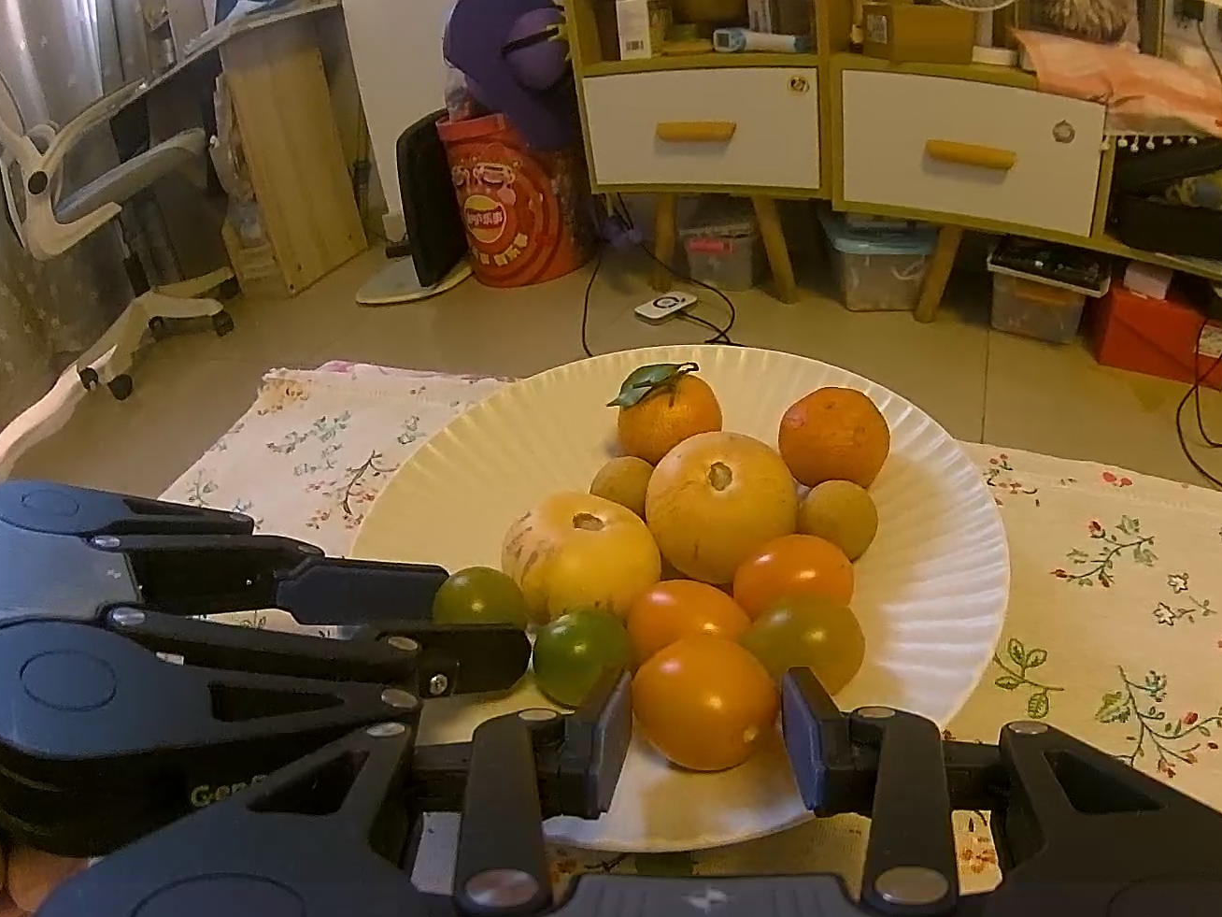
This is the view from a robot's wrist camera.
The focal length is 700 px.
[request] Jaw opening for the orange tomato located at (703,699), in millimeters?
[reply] About 33 mm
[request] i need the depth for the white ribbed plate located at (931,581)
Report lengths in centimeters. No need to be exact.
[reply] About 20 cm
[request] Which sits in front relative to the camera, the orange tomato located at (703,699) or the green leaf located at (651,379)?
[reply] The orange tomato
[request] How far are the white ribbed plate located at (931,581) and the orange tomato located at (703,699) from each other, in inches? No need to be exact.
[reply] About 3 in
